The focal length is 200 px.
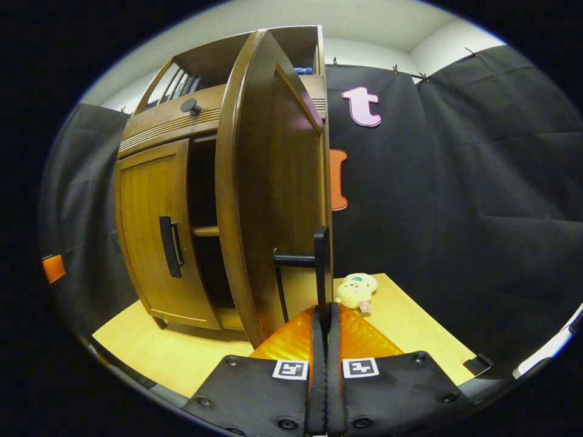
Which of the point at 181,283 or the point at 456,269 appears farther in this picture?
the point at 456,269

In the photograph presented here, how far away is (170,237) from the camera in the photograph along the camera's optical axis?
1.150 feet

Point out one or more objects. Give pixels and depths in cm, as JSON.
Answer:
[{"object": "small plush toy", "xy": [355, 290], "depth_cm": 65.5}]

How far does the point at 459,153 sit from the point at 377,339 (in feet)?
3.52

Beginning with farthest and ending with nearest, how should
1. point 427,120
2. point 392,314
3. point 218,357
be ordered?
point 427,120 → point 392,314 → point 218,357

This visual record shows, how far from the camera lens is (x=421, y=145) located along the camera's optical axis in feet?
2.70

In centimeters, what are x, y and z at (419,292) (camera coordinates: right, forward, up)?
(75.6, 90.6, -51.4)

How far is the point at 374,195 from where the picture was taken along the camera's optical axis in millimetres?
899

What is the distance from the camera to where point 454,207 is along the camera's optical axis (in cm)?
71.2

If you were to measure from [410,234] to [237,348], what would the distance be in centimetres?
99.2

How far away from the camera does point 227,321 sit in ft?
1.51

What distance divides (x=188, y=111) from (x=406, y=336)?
2.980ft

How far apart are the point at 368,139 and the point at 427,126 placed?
41.6 centimetres

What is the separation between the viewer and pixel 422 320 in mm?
454

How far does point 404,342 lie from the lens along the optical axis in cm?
38.0

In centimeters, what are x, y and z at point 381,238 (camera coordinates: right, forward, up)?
(46.6, 92.2, -12.0)

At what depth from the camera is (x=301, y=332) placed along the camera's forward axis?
3.74 inches

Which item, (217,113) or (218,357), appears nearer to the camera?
(217,113)
